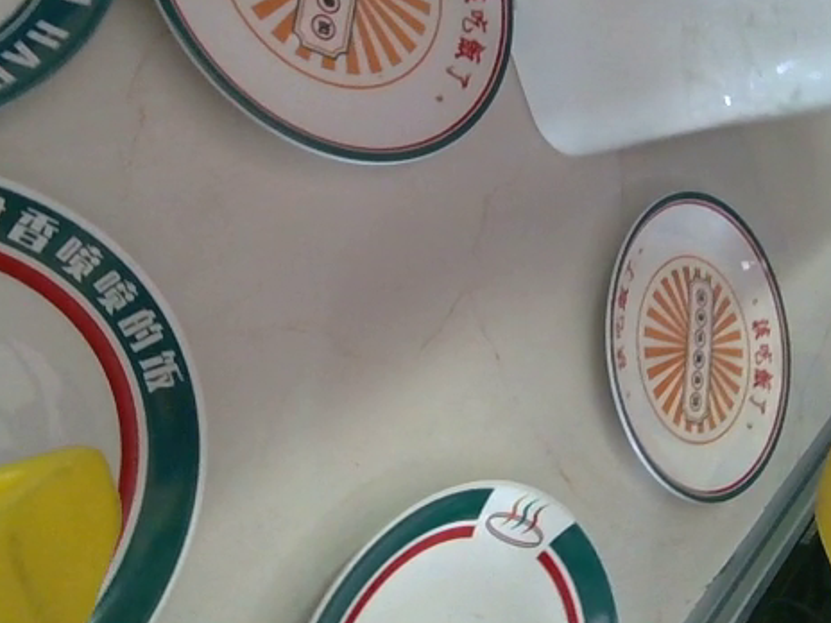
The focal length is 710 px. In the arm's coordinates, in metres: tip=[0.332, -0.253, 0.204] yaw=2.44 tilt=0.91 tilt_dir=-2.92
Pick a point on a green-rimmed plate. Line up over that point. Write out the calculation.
Green-rimmed plate: pixel (486, 568)
Going straight down, the gripper lands at: (139, 428)
Error right in the image ≈ 0.152 m
Error up in the image ≈ -0.065 m
Image right, in the arm's axes = (cos(yaw), sin(yaw)) = (cos(2.44), sin(2.44)) = (-0.764, 0.645)
Image up, in the arm's axes = (-sin(yaw), cos(yaw)) = (-0.645, -0.764)
Move = error right · image right + error up · image up = 0.152 · (-0.764, 0.645) + (-0.065) · (-0.645, -0.764) = (-0.074, 0.148) m
Goal = tip + move = (0.332, -0.253) + (-0.074, 0.148) = (0.258, -0.105) m
Length of the move = √((-0.074)² + 0.148²) = 0.165 m
Lined up already (within 0.02 m)? 0.165 ≥ 0.02, so no
